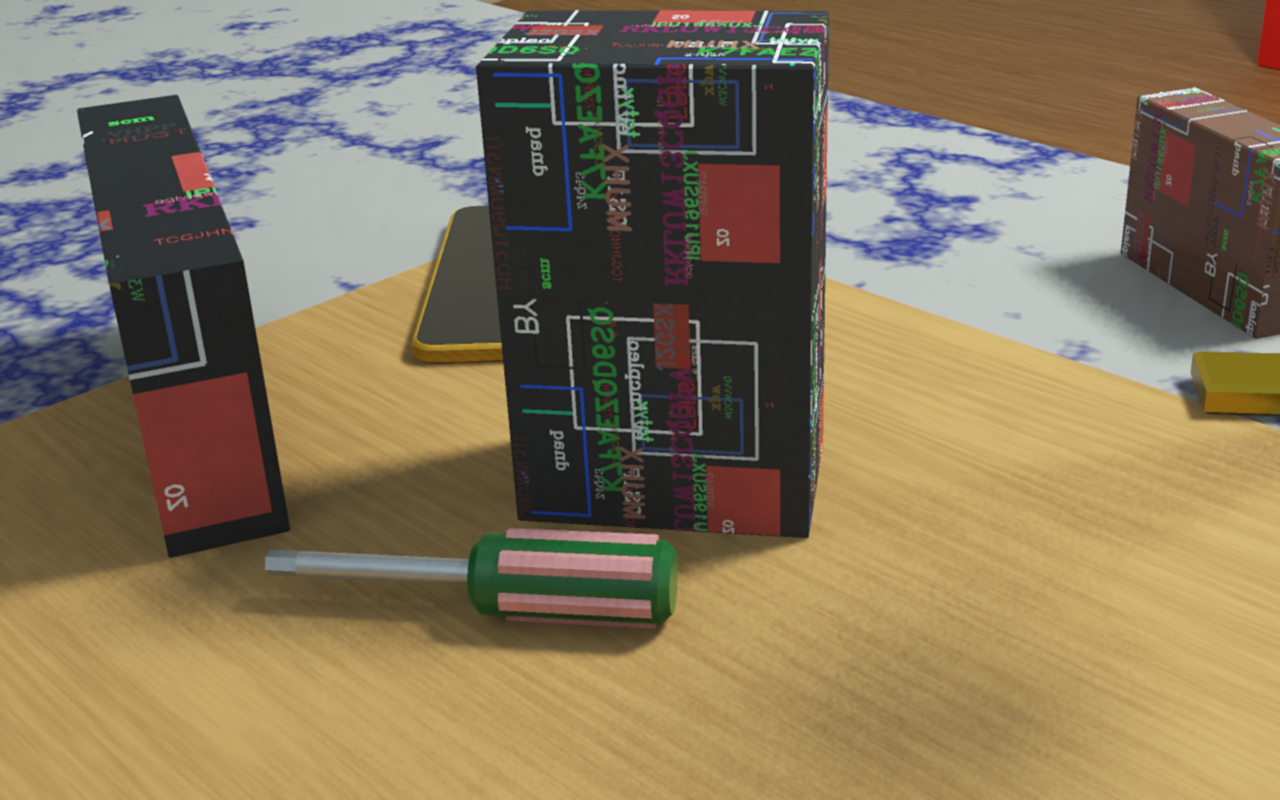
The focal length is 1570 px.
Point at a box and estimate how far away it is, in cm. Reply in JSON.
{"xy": [184, 327], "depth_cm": 47.1}
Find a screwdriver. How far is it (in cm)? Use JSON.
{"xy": [527, 575], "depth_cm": 45.0}
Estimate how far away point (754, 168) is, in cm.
44.2
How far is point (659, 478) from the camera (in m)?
0.496
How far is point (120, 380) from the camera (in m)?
0.618
